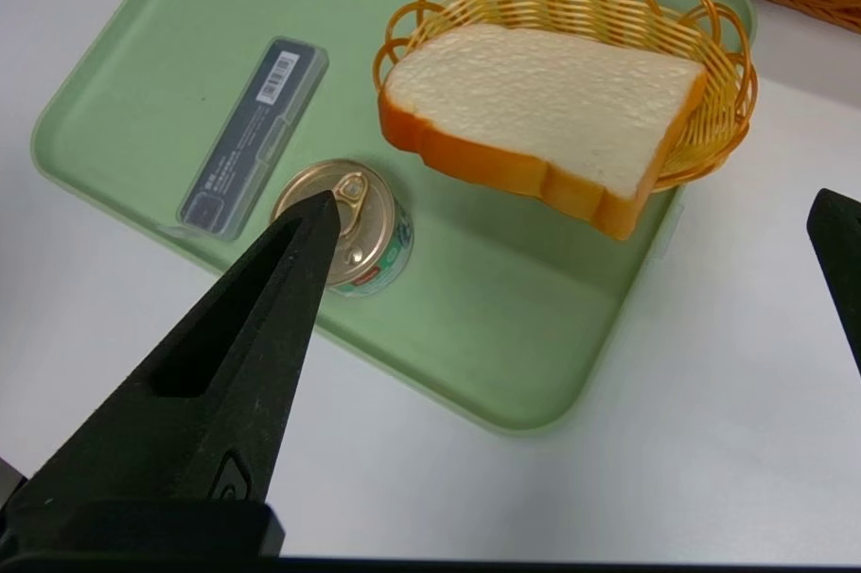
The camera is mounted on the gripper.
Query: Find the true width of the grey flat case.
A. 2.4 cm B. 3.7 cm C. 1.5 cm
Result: B. 3.7 cm
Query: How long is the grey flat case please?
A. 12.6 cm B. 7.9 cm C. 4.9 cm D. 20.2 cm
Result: A. 12.6 cm
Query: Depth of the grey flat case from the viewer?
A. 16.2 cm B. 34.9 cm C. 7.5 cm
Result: B. 34.9 cm
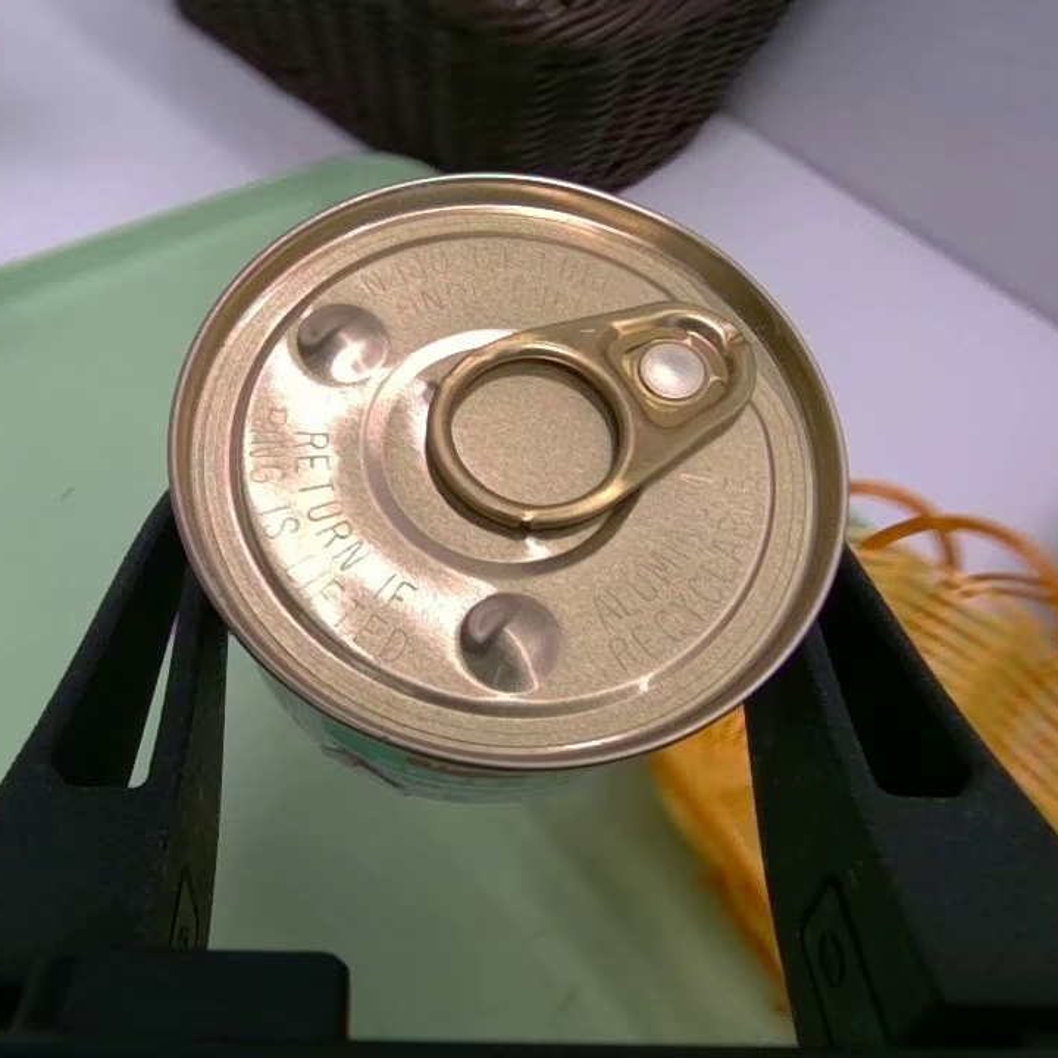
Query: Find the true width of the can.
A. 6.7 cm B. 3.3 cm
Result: A. 6.7 cm
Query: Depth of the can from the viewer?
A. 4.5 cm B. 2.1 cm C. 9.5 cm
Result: C. 9.5 cm
